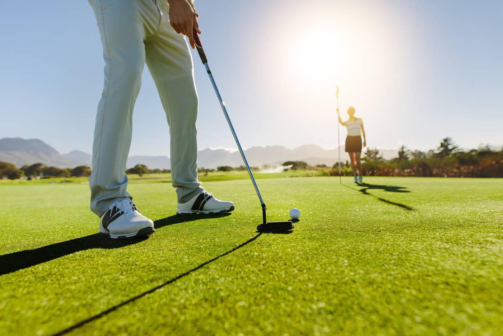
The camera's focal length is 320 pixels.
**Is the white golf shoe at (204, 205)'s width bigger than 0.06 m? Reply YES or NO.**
YES

